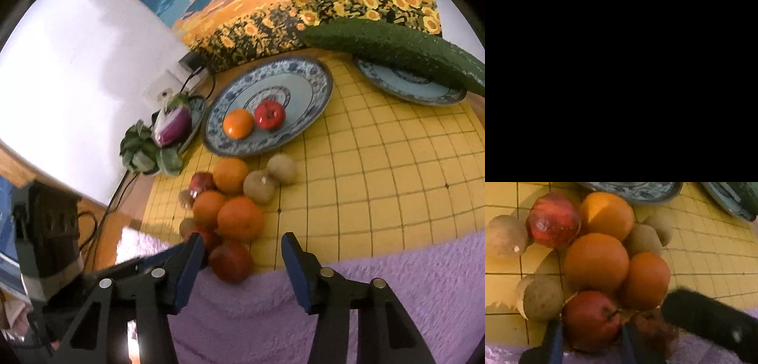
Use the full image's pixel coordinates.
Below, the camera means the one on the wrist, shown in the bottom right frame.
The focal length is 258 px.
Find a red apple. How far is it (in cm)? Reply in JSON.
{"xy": [592, 318], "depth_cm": 11.6}
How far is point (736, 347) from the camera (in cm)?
9.6
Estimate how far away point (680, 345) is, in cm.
15.5
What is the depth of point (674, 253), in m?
0.209
